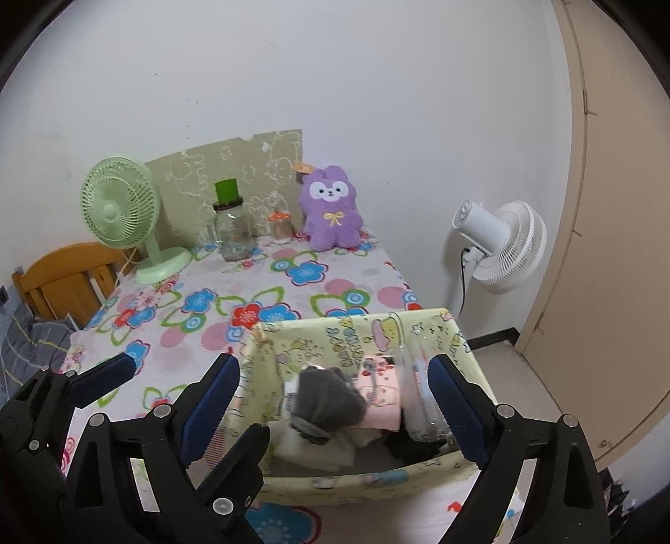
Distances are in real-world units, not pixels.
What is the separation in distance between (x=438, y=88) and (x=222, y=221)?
679mm

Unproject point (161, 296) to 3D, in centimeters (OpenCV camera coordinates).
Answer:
(-36.9, 2.0, 46.7)

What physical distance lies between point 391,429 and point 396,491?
5.1 centimetres

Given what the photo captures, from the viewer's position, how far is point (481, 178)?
2.237 ft

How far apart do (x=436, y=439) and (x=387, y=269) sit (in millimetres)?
372

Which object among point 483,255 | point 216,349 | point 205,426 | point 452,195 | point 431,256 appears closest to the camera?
point 205,426

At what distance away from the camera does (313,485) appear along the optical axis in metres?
0.116

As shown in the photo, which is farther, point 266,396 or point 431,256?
point 431,256

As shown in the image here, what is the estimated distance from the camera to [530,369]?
39.91 inches

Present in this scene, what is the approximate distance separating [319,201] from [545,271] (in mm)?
1068

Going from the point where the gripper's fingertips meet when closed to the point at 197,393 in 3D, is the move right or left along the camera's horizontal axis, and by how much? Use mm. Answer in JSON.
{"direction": "left", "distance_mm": 50}

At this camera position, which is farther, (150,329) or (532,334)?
(532,334)

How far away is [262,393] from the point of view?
210mm

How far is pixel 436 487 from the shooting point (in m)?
0.166

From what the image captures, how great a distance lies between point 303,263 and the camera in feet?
1.772

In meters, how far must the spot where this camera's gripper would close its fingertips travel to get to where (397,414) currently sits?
0.095

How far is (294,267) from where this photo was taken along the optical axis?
531 millimetres

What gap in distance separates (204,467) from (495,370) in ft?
4.298

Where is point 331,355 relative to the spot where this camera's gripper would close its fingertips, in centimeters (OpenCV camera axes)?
(-0.3, 3.2, 12.6)

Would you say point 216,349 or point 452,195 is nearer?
point 216,349

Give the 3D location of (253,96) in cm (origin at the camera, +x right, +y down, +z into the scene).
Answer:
(-19.6, -47.5, 48.9)

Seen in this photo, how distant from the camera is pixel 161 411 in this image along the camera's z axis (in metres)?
0.065

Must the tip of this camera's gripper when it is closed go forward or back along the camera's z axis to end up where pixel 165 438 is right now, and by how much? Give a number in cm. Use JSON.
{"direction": "back", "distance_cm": 7.4}

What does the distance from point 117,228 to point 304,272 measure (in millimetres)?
427

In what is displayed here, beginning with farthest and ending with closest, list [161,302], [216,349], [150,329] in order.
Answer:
[161,302] → [150,329] → [216,349]

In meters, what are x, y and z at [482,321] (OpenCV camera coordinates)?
(0.696, 0.160, 1.052)

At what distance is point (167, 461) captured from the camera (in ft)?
0.155
